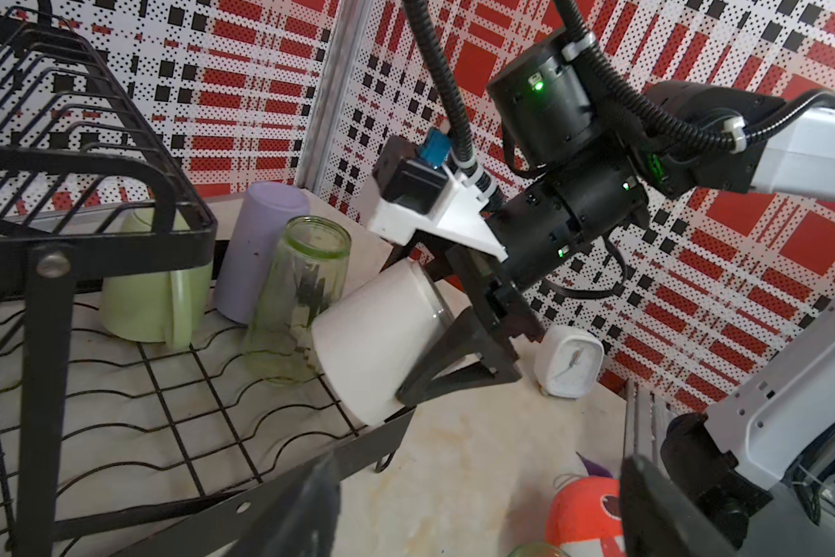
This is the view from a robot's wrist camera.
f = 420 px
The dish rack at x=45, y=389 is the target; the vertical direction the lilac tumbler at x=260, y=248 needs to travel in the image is down.
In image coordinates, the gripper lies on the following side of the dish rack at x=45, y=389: right.
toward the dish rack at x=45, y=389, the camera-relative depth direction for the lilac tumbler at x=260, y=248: closer
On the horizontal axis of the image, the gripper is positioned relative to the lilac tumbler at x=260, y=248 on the right.
